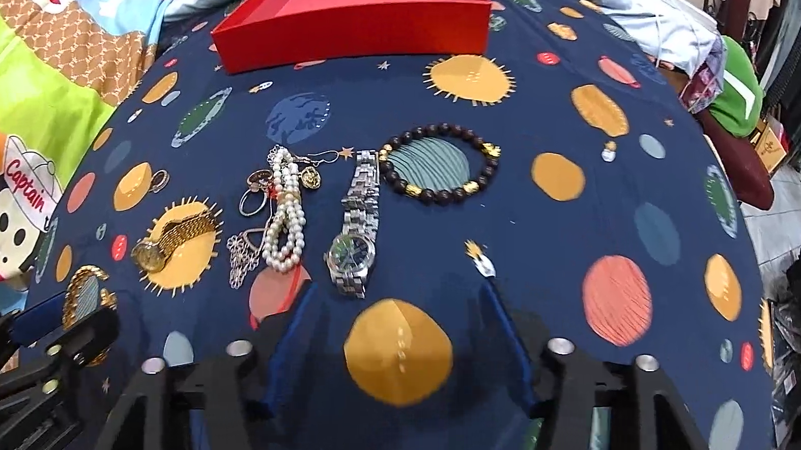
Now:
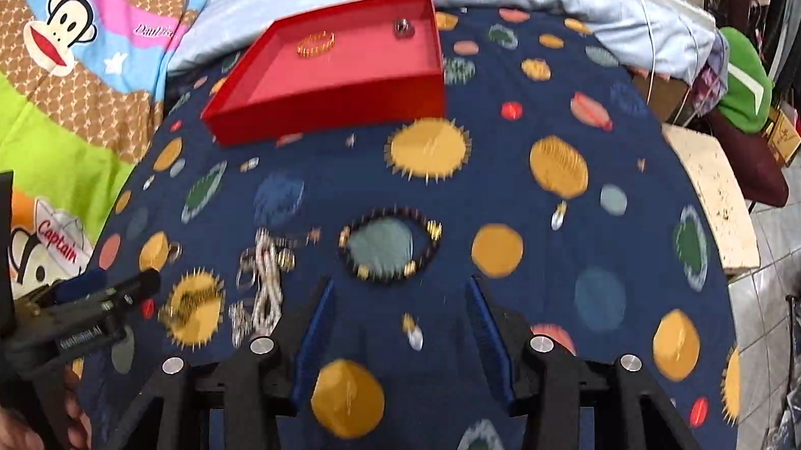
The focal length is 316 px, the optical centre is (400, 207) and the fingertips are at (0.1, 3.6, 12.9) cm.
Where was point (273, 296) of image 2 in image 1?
[295, 219]
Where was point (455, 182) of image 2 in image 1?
[503, 110]
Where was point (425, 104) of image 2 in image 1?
[466, 35]
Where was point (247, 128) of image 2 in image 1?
[261, 51]
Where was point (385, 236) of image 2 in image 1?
[434, 155]
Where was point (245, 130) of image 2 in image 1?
[259, 53]
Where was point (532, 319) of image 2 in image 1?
[600, 250]
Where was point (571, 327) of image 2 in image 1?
[638, 258]
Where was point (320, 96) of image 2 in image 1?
[353, 15]
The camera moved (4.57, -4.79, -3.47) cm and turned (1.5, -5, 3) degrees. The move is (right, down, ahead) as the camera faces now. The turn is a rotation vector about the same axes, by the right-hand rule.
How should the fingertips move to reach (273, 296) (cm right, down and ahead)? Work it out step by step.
Match in image 1: (295, 219)
Lens distortion: too large to triangulate
Estimated depth ~ 19.6 cm
Right of the camera ~ -8.6 cm
Down from the camera ~ 6.0 cm
From the fingertips = (right, down, depth) - fingertips = (-8.6, 6.0, 19.6) - (0.1, 3.6, 12.9) = (-8.7, 2.4, 6.7) cm
If I closed now, would that point be between the fingertips? no
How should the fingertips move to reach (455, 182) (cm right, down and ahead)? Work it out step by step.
Match in image 1: (503, 110)
Lens distortion: too large to triangulate
Estimated depth ~ 23.5 cm
Right of the camera = (x - centre x) * depth / focal length = (455 - 400) * 23.5 / 316 = 4.1 cm
Down from the camera = (y - centre y) * depth / focal length = (182 - 207) * 23.5 / 316 = -1.9 cm
From the fingertips = (right, down, depth) - fingertips = (4.1, -1.9, 23.5) - (0.1, 3.6, 12.9) = (4.0, -5.5, 10.6) cm
If I closed now, would that point be between the fingertips? no
